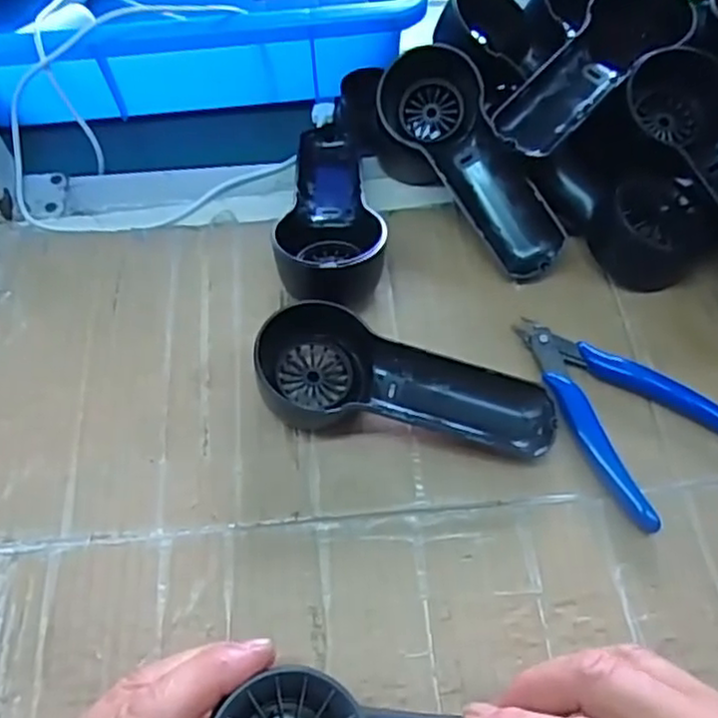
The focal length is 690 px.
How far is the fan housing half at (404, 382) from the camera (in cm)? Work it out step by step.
Opposite edges: (254, 361), (552, 401)
Physical size ~ 15.3 cm
Apparent size = sqrt((552 - 254)**2 + (401 - 361)**2) = 301 px
Distance from the camera = focal length * physical size / apparent size = 690 * 15.3 / 301 = 35.1 cm
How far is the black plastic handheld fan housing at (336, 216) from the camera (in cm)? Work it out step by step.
Opposite edges: (335, 123), (307, 300)
Physical size ~ 10.8 cm
Apparent size = sqrt((335 - 307)**2 + (300 - 123)**2) = 179 px
Distance from the camera = focal length * physical size / apparent size = 690 * 10.8 / 179 = 41.6 cm
